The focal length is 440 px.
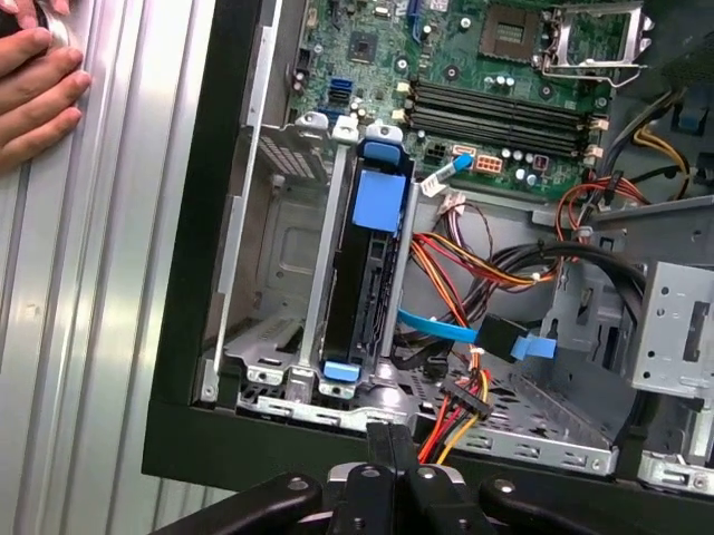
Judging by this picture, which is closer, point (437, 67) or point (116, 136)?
point (437, 67)

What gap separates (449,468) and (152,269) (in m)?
0.32

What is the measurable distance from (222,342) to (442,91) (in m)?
0.25

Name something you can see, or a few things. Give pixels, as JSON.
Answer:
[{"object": "red-yellow power cable", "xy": [462, 408]}]

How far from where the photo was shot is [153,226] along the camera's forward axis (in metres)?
0.36

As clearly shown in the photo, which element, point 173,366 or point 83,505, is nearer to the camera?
point 173,366

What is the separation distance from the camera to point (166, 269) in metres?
0.37

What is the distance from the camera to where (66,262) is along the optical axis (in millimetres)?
365

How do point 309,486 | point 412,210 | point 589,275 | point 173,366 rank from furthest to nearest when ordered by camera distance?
point 589,275, point 412,210, point 173,366, point 309,486

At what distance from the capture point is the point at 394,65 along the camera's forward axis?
1.108 ft

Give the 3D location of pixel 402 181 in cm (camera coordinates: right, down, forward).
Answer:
(2.1, -4.3, 20.5)

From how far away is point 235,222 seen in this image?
0.644ft

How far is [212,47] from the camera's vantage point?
7.36 inches

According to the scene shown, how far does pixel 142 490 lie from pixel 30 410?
11.6 cm

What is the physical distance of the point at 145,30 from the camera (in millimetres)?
357

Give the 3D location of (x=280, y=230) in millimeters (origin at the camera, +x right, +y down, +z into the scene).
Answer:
(-62, -35, 360)

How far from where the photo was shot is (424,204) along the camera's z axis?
0.35m

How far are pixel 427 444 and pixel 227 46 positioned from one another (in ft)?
0.63
